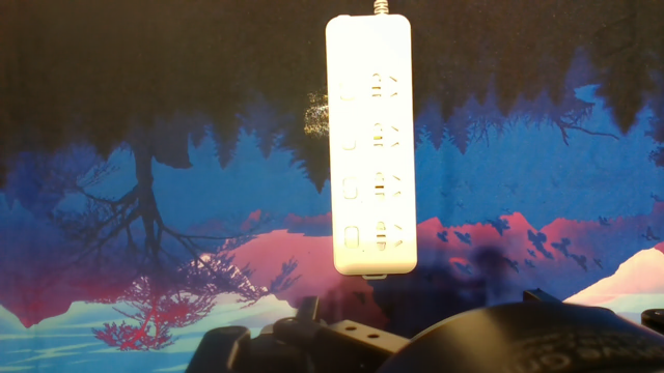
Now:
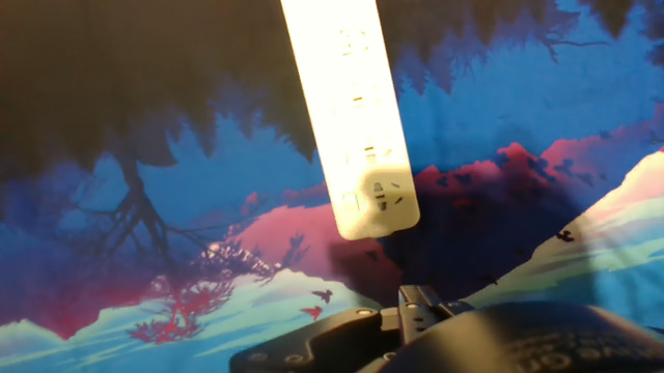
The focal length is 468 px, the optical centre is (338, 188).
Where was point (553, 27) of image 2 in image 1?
[568, 112]
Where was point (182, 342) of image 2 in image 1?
[147, 352]
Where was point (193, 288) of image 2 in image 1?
[173, 297]
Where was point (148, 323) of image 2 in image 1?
[118, 326]
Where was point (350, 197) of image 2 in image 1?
[352, 230]
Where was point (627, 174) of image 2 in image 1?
[621, 264]
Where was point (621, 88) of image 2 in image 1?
[624, 181]
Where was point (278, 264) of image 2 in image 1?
[265, 288]
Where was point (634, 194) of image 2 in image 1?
[625, 285]
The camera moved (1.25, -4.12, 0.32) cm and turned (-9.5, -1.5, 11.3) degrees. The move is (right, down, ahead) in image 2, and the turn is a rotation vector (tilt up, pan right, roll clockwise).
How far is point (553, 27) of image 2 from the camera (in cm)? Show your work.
In image 1: (568, 112)
Lens distortion: small
Without the rotation = (568, 112) rotated by (9.5, 1.5, -11.3) degrees = (567, -20)
Shift in y = -20 - 27 = -47 px
Pixels from centre = -20 - 188 = -208 px
Depth = (focal length * move down - pixels from centre * move ahead) / shift = (468 * (-4.12) - (-208) * 0.32) / (-47) = (-1928.16 - (-66.56)) / (-47) = -1861.6 / (-47) = 39.6 cm
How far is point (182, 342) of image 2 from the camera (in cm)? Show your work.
In image 1: (147, 352)
Lens distortion: small
Without the rotation = (147, 352) rotated by (9.5, 1.5, -11.3) degrees = (196, 299)
Shift in y = 299 - 342 = -43 px
Pixels from centre = 299 - 188 = 111 px
Depth = (focal length * move down - pixels from centre * move ahead) / shift = (468 * (-4.12) - 111 * 0.32) / (-43) = (-1928.16 - 35.52) / (-43) = -1963.68 / (-43) = 45.7 cm
